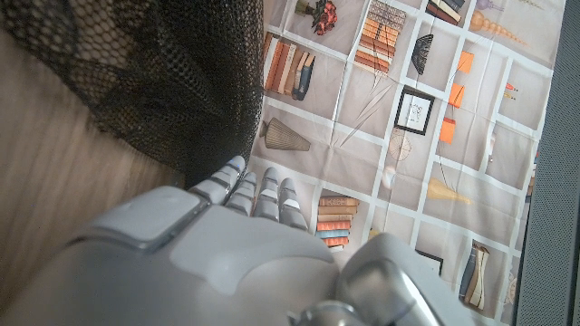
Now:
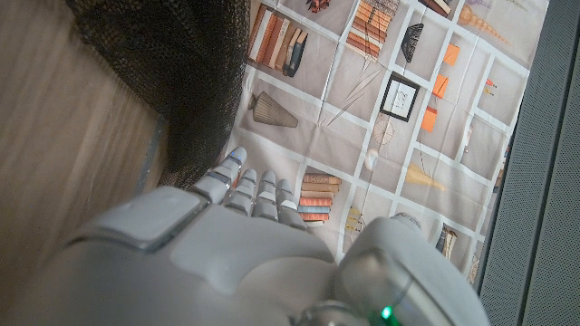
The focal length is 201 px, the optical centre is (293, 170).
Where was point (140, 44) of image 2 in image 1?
[156, 118]
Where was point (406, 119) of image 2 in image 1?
[423, 132]
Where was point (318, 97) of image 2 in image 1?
[329, 118]
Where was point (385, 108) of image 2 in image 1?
[400, 123]
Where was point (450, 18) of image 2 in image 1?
[461, 25]
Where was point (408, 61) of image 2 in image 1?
[420, 73]
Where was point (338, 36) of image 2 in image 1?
[346, 56]
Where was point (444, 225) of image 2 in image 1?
[474, 241]
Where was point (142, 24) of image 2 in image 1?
[158, 99]
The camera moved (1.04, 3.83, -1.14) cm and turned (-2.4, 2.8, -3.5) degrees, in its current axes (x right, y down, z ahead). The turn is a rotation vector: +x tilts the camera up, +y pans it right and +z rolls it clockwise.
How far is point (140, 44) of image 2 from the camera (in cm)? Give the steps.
In image 1: (156, 118)
Lens distortion: small, but non-square pixels can throw off triangulation
Depth by eye ~ 14.3 cm
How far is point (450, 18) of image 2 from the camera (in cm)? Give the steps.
In image 1: (461, 25)
Lens distortion: small, but non-square pixels can throw off triangulation
Depth by eye ~ 60.1 cm
